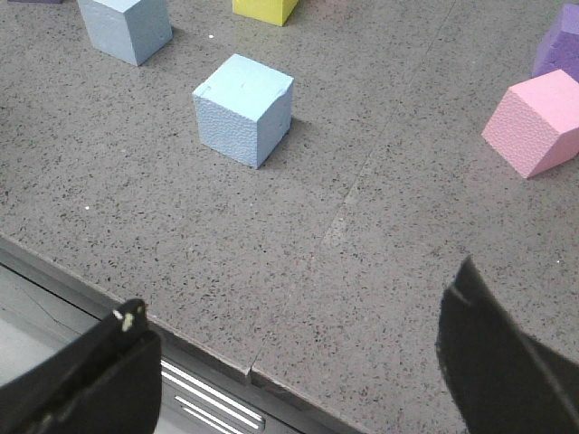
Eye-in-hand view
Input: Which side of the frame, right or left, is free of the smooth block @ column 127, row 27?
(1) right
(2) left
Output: 1
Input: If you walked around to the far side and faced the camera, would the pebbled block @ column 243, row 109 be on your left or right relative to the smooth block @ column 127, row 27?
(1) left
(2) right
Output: 1
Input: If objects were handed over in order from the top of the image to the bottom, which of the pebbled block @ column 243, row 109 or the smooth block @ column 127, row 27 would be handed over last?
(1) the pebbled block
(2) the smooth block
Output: 1
